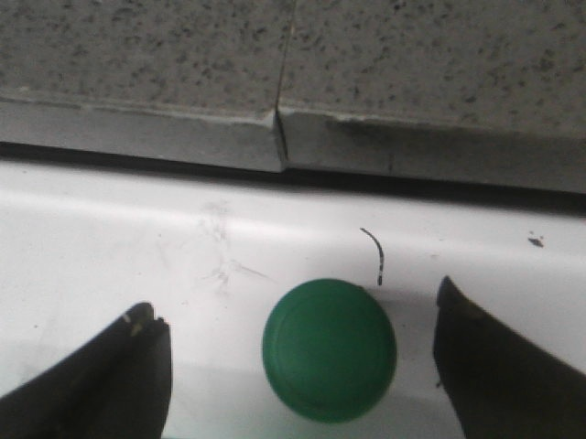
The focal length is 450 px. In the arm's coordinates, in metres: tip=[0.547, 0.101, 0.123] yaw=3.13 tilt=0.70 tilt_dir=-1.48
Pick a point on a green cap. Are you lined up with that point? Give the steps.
Green cap: pixel (330, 349)
Going straight down, the gripper lands at: (306, 336)
Error right in the picture: about 0.007 m
Error up in the picture: about -0.004 m
Picture right, in the arm's axes = (cos(yaw), sin(yaw)) = (cos(3.13), sin(3.13)) = (-1.000, 0.012)
Picture up, in the arm's axes = (-sin(yaw), cos(yaw)) = (-0.012, -1.000)
Move = error right * picture right + error up * picture up = 0.007 * (-1.000, 0.012) + (-0.004) * (-0.012, -1.000) = (-0.007, 0.004) m
Target = tip + move = (0.547, 0.101) + (-0.007, 0.004) = (0.540, 0.105) m
Length of the move = sqrt((-0.007)^2 + 0.004^2) = 0.008 m
Lined up (within 0.02 m)? 0.008 < 0.02, so yes
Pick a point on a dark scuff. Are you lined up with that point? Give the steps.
Dark scuff: pixel (381, 255)
Going straight down, the gripper lands at: (306, 336)
Error right in the picture: about 0.031 m
Error up in the picture: about 0.040 m
Picture right, in the arm's axes = (cos(yaw), sin(yaw)) = (cos(3.13), sin(3.13)) = (-1.000, 0.012)
Picture up, in the arm's axes = (-sin(yaw), cos(yaw)) = (-0.012, -1.000)
Move = error right * picture right + error up * picture up = 0.031 * (-1.000, 0.012) + 0.040 * (-0.012, -1.000) = (-0.031, -0.040) m
Target = tip + move = (0.547, 0.101) + (-0.031, -0.040) = (0.516, 0.061) m
Length of the move = sqrt((-0.031)^2 + (-0.040)^2) = 0.051 m
Lined up (within 0.02 m)? 0.051 >= 0.02, so no
